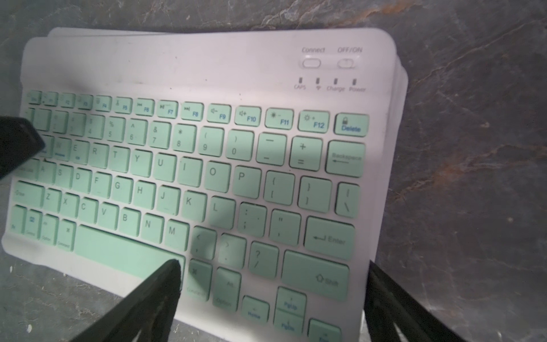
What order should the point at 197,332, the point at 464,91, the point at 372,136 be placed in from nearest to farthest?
the point at 372,136
the point at 464,91
the point at 197,332

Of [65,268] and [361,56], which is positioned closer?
[361,56]

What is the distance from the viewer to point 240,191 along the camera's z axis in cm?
10.0

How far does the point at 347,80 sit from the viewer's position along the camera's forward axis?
0.091 m

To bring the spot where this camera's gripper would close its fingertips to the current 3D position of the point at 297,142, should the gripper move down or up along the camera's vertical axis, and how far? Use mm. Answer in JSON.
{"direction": "up", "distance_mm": 62}

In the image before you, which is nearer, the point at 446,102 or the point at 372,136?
the point at 372,136

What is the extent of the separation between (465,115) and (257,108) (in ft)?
0.390

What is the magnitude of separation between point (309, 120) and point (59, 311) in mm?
278

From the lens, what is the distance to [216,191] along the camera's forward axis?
0.103 meters

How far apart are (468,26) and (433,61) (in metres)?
0.024

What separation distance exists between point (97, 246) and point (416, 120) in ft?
0.682

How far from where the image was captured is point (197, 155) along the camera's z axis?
0.350 ft

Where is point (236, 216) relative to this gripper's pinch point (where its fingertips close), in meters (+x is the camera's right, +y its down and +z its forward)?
(-0.018, -0.026, 0.004)

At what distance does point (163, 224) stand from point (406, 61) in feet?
0.559

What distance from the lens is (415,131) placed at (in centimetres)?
11.5

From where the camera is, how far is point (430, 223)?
0.365ft

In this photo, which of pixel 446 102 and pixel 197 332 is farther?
pixel 197 332

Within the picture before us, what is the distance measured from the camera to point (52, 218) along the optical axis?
130 millimetres

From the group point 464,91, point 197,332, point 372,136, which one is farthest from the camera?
point 197,332

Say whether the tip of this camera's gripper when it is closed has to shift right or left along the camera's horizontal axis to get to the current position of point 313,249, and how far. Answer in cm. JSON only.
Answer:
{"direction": "right", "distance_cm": 2.0}

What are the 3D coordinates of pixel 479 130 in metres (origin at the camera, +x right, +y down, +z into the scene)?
(0.118, -0.018, 0.107)

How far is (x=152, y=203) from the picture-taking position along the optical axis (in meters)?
0.111

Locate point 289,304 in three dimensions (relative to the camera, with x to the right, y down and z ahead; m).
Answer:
(0.010, 0.061, 0.090)

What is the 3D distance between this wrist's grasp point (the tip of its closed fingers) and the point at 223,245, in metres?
0.027

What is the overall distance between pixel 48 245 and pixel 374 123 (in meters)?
0.213

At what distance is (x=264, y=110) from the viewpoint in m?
0.099

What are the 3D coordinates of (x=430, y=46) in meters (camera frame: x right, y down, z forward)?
(0.097, -0.067, 0.114)
